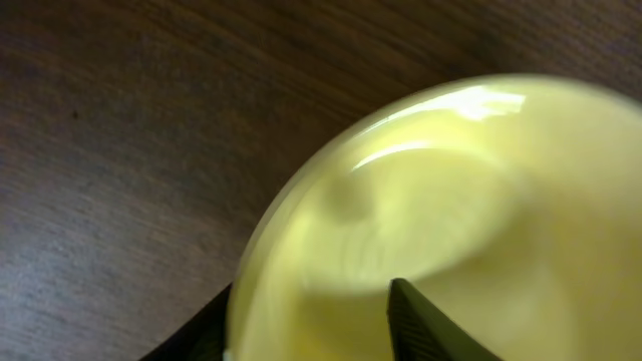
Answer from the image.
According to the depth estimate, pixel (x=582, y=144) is 10.4 centimeters from the camera.
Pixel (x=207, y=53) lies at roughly 10.7 centimeters from the camera.
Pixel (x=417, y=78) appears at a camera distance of 11.2 centimeters.
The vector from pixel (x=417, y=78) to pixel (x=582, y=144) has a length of 5.7 centimeters.
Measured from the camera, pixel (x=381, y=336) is 11.6 centimeters away.
